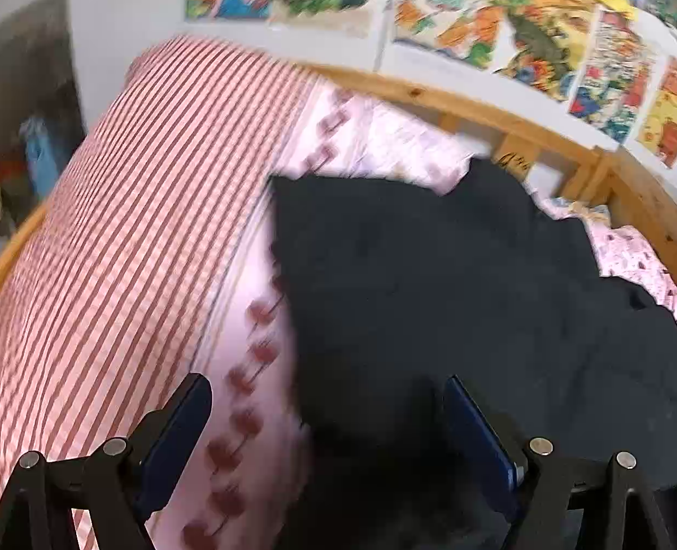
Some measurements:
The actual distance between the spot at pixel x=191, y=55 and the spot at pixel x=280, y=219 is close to 23.8 cm.
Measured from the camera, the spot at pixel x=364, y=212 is 24.8 cm away.
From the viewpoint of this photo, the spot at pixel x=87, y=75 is 76.6 cm away.
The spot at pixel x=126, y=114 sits 25.9 cm from the camera.
